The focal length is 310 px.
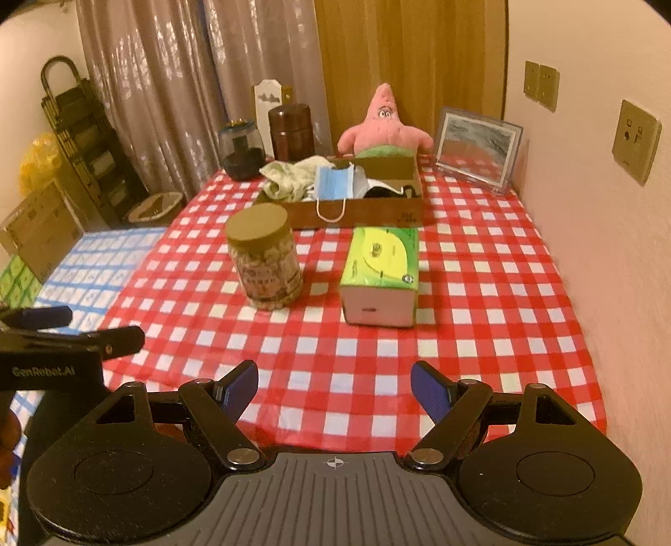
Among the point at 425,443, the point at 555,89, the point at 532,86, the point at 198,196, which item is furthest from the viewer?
the point at 198,196

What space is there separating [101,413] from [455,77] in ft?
3.01

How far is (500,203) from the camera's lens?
0.62 metres

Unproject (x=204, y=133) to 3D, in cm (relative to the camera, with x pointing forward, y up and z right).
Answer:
(168.4, 99.4, -83.1)

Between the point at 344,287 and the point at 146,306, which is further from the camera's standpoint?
the point at 146,306

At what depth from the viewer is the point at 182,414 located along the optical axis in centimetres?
8.2

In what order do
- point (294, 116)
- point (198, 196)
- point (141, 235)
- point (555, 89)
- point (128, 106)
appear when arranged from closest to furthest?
point (555, 89) → point (294, 116) → point (198, 196) → point (141, 235) → point (128, 106)

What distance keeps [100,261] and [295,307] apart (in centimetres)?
121.9

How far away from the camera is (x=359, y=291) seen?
38.6 centimetres

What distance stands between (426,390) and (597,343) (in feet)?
1.33

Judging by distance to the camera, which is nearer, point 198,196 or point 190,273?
point 190,273

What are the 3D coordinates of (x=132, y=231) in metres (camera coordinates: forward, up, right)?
(1.269, 0.287, -0.981)

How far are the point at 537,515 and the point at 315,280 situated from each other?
484 mm

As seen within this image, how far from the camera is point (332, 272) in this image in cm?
52.0

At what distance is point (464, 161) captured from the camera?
675mm

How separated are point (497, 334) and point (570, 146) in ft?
1.17

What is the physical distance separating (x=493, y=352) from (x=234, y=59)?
1.85 metres

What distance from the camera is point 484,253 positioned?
1.678 ft

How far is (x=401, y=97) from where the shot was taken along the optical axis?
71.9 centimetres

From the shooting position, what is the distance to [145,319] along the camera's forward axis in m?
0.48

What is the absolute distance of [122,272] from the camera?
40.95 inches

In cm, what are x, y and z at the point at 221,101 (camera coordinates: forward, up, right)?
(153.3, 112.1, -67.8)

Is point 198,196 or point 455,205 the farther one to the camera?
point 198,196
